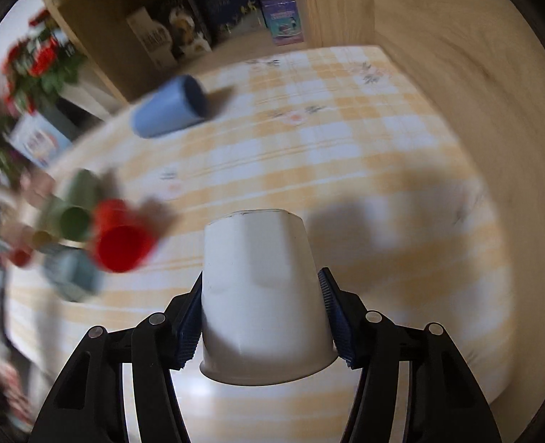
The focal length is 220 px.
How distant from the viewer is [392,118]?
0.21 metres

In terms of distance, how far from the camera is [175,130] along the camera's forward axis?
0.930ft

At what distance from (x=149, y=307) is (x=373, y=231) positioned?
22.2 cm

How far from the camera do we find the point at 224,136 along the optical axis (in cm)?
25.2

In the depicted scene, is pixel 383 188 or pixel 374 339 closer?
pixel 374 339

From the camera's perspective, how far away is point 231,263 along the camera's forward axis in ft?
0.29

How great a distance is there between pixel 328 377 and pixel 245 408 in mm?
74

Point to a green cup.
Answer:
(72, 210)

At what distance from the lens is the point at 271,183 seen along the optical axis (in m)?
0.21

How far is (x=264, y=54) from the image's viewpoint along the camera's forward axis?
37.6 centimetres

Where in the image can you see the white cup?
[264,300]

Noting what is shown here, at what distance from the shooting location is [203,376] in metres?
0.15

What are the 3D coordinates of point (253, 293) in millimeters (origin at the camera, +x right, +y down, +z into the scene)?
(-7, 27, 80)

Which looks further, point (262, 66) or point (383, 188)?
point (262, 66)

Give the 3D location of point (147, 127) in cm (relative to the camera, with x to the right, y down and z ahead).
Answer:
(-16.7, -12.7, 24.5)

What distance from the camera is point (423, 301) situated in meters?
0.14

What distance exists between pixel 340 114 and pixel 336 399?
0.927 feet

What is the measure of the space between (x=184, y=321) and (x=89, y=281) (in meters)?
0.25

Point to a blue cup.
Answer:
(169,108)

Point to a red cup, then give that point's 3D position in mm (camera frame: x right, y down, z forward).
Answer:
(122, 237), at (-153, 16, 189)

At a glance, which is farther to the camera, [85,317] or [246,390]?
[85,317]
